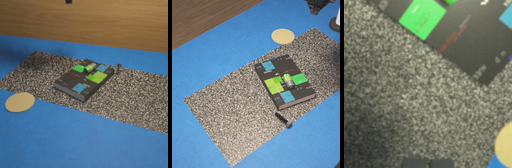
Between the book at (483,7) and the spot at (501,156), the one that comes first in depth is the book at (483,7).
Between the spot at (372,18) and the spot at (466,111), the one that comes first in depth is the spot at (372,18).
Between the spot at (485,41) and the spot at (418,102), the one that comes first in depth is the spot at (485,41).
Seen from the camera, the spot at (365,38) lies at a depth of 359 mm.
